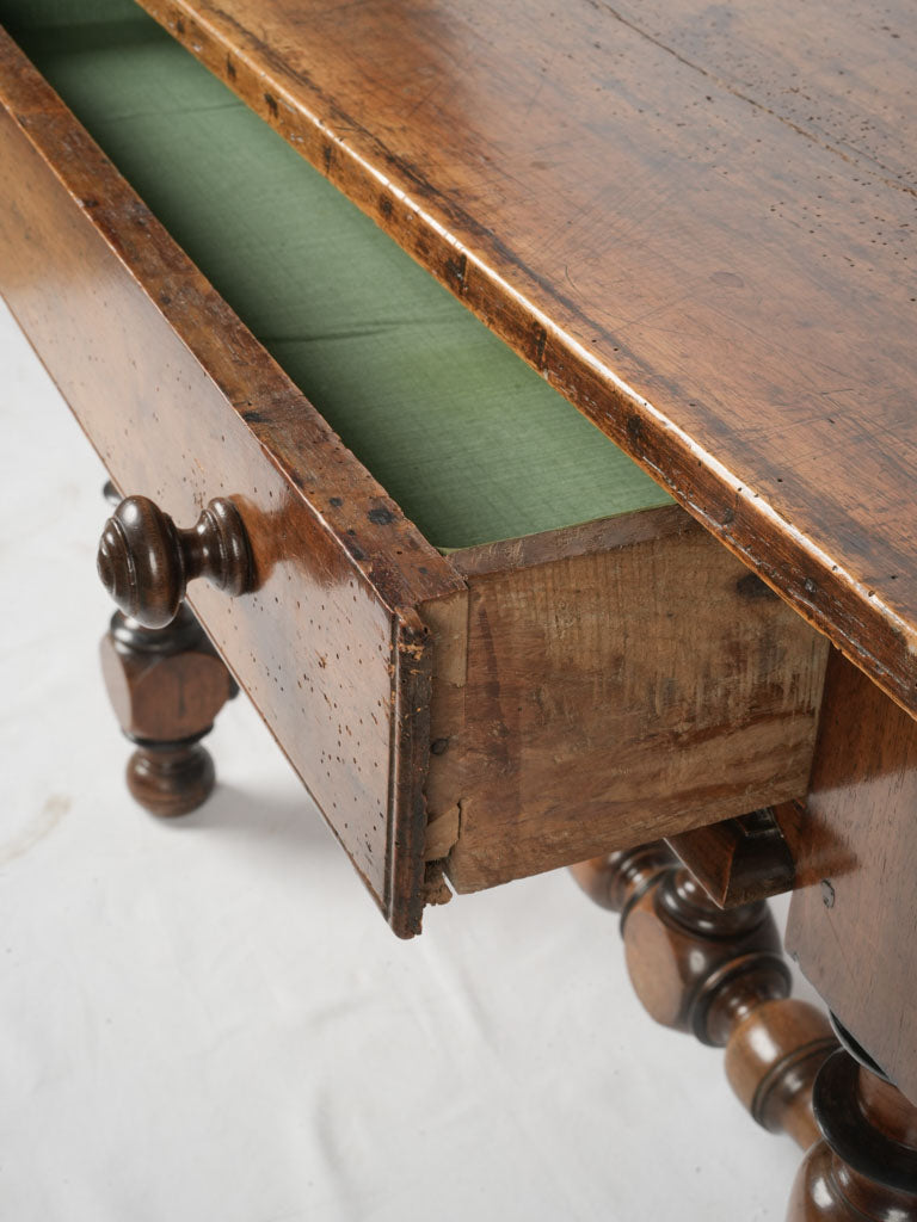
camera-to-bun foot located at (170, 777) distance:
1.5 m.
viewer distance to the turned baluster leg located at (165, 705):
1.4 m.
